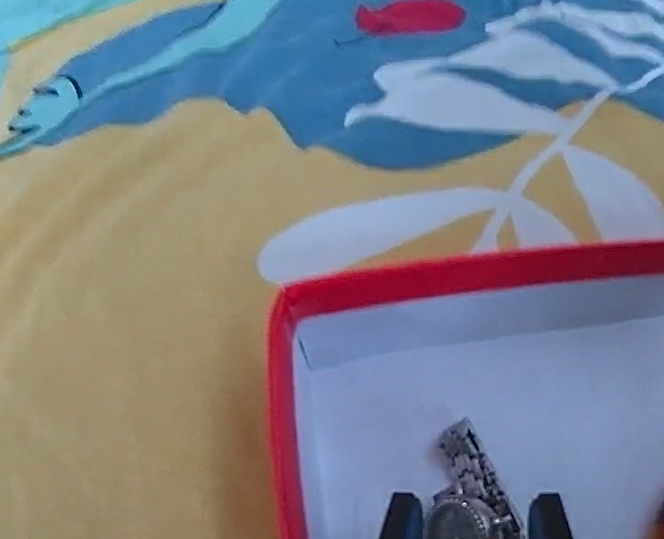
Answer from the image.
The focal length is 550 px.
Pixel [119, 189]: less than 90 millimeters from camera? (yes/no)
No.
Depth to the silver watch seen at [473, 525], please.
123 millimeters.
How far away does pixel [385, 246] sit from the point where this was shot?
186 millimeters.
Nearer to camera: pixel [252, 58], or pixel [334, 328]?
Pixel [334, 328].
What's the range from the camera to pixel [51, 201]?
232 millimeters.
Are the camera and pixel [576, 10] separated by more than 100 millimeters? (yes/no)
Yes.
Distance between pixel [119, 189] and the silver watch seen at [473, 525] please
191 millimeters.
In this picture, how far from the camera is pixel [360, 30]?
288 millimeters.
